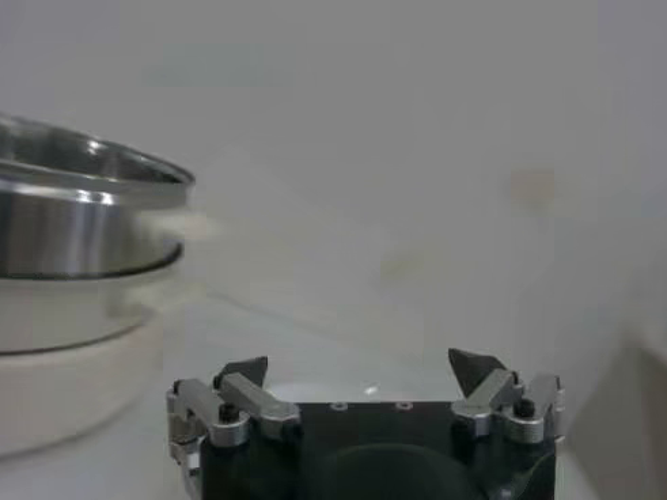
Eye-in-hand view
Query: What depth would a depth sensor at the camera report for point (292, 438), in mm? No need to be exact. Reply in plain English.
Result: Point (292, 438) has a depth from the camera of 146 mm.
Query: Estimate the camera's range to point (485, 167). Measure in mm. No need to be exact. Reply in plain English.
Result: The z-distance from the camera to point (485, 167) is 641 mm.
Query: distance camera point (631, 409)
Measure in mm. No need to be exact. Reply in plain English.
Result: From where the picture was taken, point (631, 409) is about 657 mm away.
